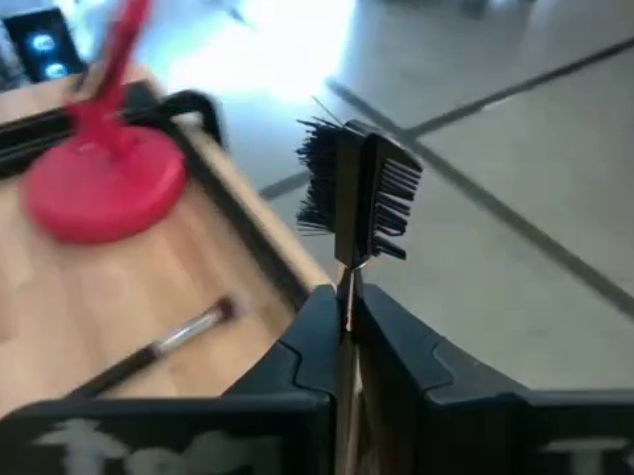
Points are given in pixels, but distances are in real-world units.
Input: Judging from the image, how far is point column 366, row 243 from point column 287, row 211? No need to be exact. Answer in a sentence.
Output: Between point column 366, row 243 and point column 287, row 211, the distance is 1.51 m.
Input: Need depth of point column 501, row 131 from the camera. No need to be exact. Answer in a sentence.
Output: The distance between the lens and point column 501, row 131 is 1.93 m.
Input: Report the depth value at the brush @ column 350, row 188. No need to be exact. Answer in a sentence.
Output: The distance from the camera to the brush @ column 350, row 188 is 0.09 m.
